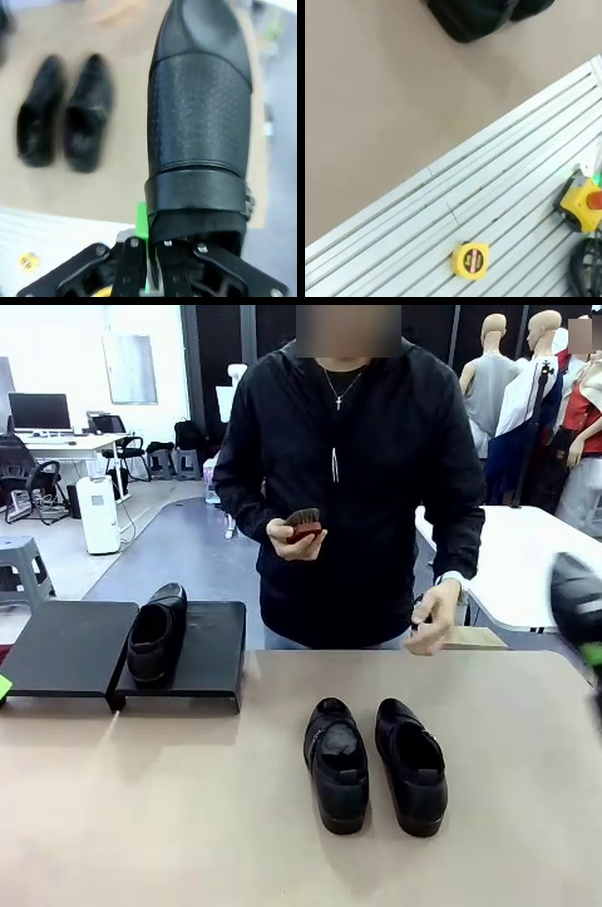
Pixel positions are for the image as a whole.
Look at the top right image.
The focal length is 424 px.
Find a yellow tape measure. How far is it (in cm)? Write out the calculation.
Location: (470, 259)
Edges: (469, 242), (469, 279)
Span in the image = 279 - 242 = 37 px
Physical span ≈ 5.7 cm
Depth = focal length * physical span / span in the image = 424 * 5.7 / 37 = 65.3 cm
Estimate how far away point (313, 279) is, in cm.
58.0
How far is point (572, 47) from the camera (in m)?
0.62
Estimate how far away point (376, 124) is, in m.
0.47
